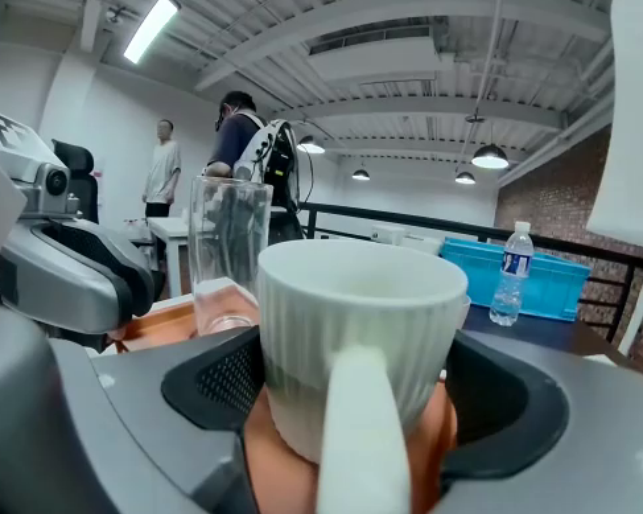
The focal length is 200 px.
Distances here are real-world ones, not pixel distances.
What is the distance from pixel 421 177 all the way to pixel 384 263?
5.126 metres

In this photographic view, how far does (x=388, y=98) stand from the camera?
2.541 m

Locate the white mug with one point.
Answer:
(357, 291)

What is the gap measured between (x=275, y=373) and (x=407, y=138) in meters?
4.976

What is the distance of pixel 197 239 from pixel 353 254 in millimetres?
96

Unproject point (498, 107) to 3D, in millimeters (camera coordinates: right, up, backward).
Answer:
(2514, 2146, -1721)

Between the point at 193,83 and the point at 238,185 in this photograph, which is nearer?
the point at 238,185

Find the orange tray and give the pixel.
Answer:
(273, 471)

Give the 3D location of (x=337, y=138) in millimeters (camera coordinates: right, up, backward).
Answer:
(321, 2882, -4340)

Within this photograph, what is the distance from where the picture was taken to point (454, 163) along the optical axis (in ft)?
12.499

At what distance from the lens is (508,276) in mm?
307

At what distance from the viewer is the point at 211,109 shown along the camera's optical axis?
288.4 cm

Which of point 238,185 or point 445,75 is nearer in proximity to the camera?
point 238,185

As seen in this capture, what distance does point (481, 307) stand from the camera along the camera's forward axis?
1.322 ft

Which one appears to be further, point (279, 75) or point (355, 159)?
point (355, 159)

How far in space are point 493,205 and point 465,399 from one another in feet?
18.138

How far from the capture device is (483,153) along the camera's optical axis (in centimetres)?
182.8

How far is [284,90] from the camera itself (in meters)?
2.834

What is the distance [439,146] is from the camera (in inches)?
137.80
